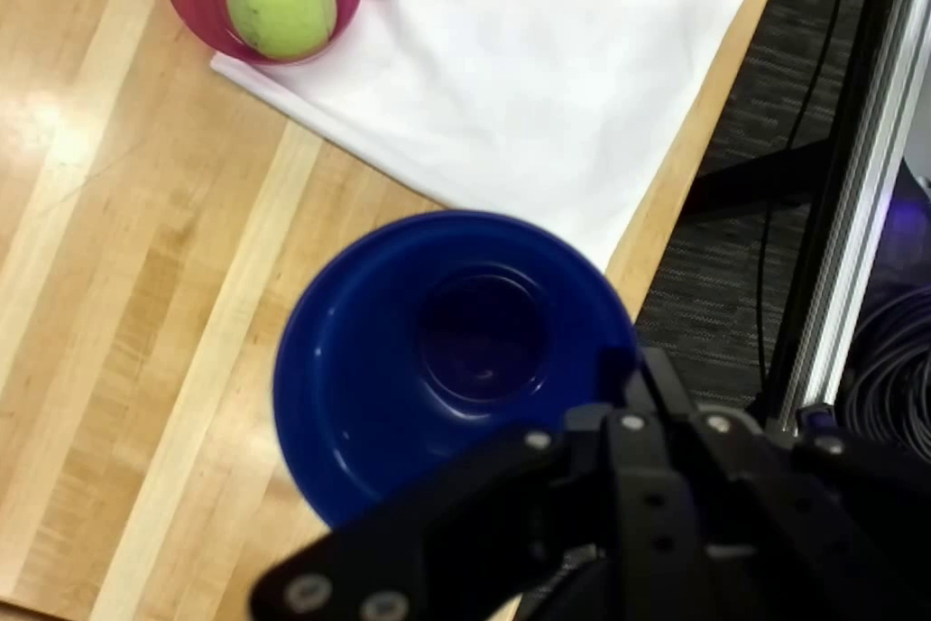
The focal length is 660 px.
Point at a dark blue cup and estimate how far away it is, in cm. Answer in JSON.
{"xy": [458, 321], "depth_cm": 21.2}
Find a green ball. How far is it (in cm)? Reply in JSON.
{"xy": [286, 28], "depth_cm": 39.1}
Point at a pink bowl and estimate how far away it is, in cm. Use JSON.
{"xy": [225, 43], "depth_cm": 41.5}
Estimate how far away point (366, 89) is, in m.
0.46
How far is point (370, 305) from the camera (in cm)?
19.6
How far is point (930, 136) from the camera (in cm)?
50.7
